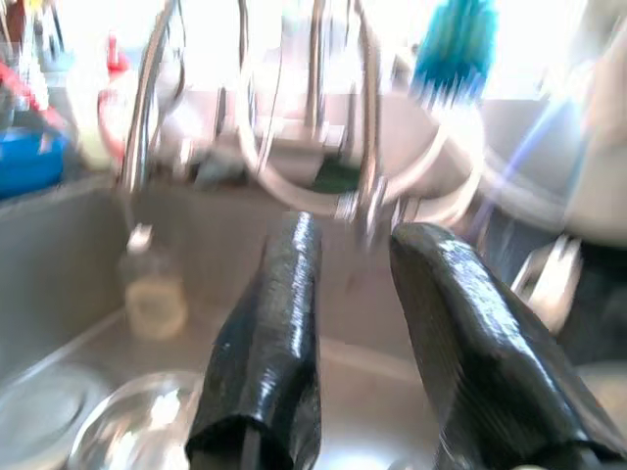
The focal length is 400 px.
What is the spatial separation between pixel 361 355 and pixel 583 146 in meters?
0.366

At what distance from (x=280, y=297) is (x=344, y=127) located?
43.2 cm

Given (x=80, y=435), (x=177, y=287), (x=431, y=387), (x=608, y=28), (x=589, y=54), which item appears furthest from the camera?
(x=177, y=287)

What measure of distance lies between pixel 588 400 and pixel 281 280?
0.053 metres

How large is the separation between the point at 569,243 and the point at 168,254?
499 millimetres

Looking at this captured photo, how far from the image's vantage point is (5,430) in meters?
0.434

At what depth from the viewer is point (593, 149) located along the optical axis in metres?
0.295

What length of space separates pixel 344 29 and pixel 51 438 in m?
0.559

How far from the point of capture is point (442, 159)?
1.475ft

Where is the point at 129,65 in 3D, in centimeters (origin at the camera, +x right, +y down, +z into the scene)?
(-27.2, -23.9, 58.0)

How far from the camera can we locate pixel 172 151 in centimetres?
59.3

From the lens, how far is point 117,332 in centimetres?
60.4

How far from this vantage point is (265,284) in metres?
0.065

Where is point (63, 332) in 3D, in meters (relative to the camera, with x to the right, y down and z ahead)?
(-0.361, 0.152, 0.563)

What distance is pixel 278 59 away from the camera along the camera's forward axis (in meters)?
0.503

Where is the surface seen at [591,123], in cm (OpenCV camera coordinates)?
(20.0, -7.4, 28.2)

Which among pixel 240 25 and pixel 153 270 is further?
pixel 153 270

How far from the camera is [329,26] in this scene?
0.445 metres

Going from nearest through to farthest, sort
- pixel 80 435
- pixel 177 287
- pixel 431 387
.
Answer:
pixel 431 387 < pixel 80 435 < pixel 177 287

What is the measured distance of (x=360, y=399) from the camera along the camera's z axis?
485mm

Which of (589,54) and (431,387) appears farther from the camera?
(589,54)

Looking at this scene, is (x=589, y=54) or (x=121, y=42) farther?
(x=121, y=42)
